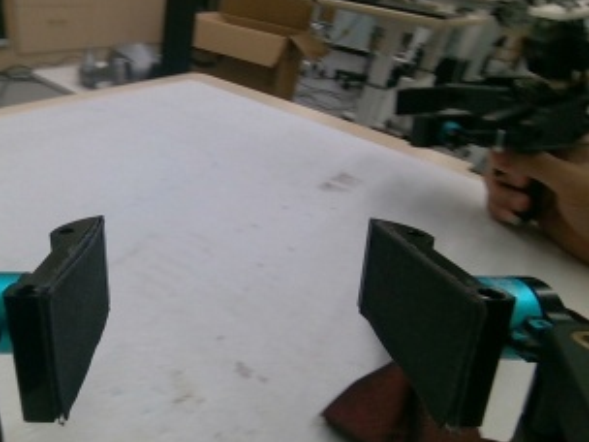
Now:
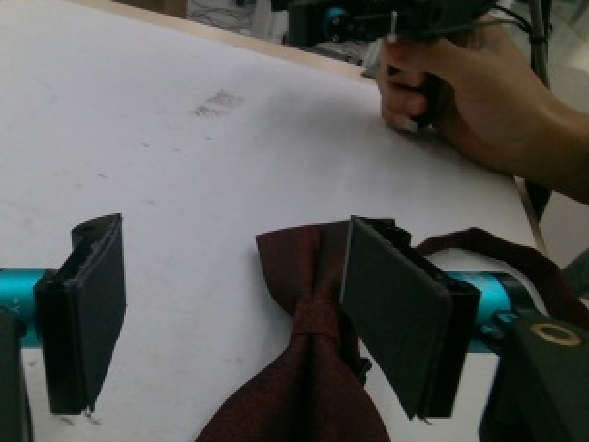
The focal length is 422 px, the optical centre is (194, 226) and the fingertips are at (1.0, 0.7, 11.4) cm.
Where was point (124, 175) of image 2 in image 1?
[271, 227]
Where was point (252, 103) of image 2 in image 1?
[369, 185]
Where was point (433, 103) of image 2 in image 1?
[536, 203]
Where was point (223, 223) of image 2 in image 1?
[347, 272]
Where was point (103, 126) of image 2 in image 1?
[253, 190]
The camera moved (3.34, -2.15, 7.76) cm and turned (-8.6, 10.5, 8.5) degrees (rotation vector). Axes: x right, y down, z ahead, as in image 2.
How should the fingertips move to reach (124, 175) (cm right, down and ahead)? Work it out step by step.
In image 1: (271, 227)
Lens distortion: small
Corrected for the turn = (271, 227) rotated by (8.6, -10.5, -8.5) degrees = (188, 158)
Disparity in x = 188 - 124 = 64 px
Pixels from centre = 188 - 194 = -6 px
Depth = (focal length * move right - pixels from centre * move ahead) / disparity = (422 * 3.34 - (-6) * 7.76) / 64 = (1409.48 - (-46.56)) / 64 = 1456.04 / 64 = 22.8 cm
Right of the camera = (x - centre x) * depth / focal length = (124 - 194) * 22.8 / 422 = -3.8 cm
Down from the camera = (y - centre y) * depth / focal length = (175 - 226) * 22.8 / 422 = -2.8 cm
From the fingertips = (right, down, depth) - fingertips = (-3.8, -2.8, 22.8) - (1.0, 0.7, 11.4) = (-4.8, -3.5, 11.4) cm
Between the fingers? no
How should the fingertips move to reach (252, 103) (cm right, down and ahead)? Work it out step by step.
In image 1: (369, 185)
Lens distortion: small
Corrected for the turn = (369, 185) rotated by (8.6, -10.5, -8.5) degrees = (276, 104)
Disparity in x = 276 - 252 = 24 px
Pixels from centre = 276 - 194 = 82 px
Depth = (focal length * move right - pixels from centre * move ahead) / disparity = (422 * 3.34 - 82 * 7.76) / 24 = (1409.48 - 636.32) / 24 = 773.16 / 24 = 32.2 cm
Right of the camera = (x - centre x) * depth / focal length = (252 - 194) * 32.2 / 422 = 4.4 cm
Down from the camera = (y - centre y) * depth / focal length = (103 - 226) * 32.2 / 422 = -9.4 cm
From the fingertips = (right, down, depth) - fingertips = (4.4, -9.4, 32.2) - (1.0, 0.7, 11.4) = (3.4, -10.1, 20.8) cm
Between the fingers? no
